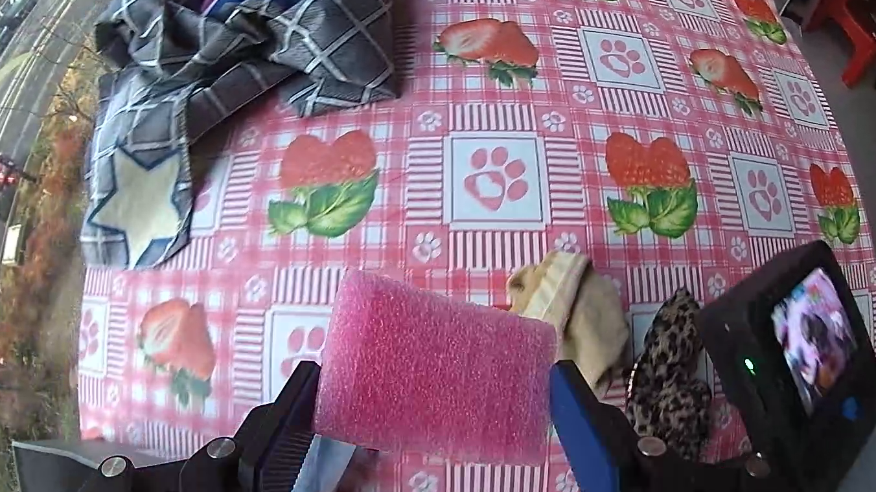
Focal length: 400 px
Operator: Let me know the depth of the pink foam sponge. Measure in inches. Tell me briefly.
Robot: Roughly 4.0 in from the viewpoint.
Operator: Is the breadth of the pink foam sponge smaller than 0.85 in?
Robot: No
